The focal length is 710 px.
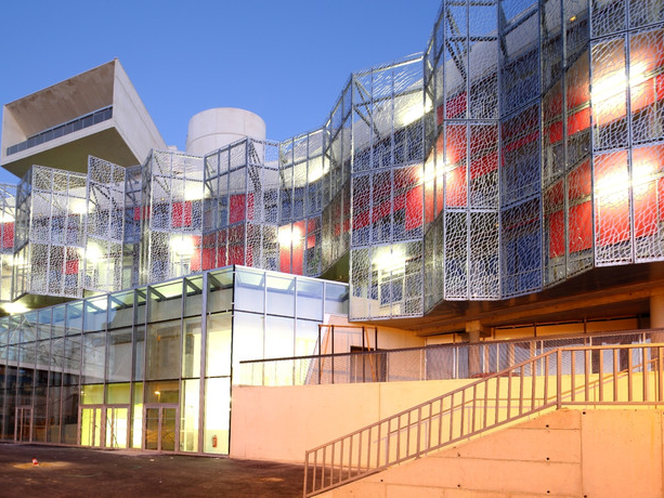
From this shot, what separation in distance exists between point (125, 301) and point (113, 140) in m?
27.9

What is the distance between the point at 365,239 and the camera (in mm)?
28829

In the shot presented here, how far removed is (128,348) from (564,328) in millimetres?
17343

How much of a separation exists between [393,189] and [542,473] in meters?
18.7

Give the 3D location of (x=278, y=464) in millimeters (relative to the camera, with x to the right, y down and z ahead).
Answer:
(-1540, 6250, 20604)

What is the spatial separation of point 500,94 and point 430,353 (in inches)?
386

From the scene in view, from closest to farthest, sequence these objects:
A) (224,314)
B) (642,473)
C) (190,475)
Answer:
(642,473) < (190,475) < (224,314)

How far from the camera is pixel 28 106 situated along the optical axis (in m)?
58.4

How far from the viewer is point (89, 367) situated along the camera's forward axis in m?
31.1

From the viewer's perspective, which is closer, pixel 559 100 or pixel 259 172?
pixel 559 100

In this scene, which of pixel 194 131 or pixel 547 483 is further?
pixel 194 131

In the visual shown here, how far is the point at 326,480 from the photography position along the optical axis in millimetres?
14968

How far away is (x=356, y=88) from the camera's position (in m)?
31.1

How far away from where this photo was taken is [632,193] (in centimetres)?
1815

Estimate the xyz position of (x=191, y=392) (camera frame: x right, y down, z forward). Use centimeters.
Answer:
(-513, 523, 2580)

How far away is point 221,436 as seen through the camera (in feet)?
79.4

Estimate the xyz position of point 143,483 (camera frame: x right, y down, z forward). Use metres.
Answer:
(-4.42, 5.49, 16.53)

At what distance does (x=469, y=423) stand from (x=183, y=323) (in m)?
15.7

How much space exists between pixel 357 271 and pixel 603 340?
13.7 m

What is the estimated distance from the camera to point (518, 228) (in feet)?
76.0

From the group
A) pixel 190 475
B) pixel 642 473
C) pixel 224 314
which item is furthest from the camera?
pixel 224 314

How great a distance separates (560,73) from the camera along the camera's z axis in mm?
21112

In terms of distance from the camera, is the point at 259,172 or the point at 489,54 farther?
the point at 259,172
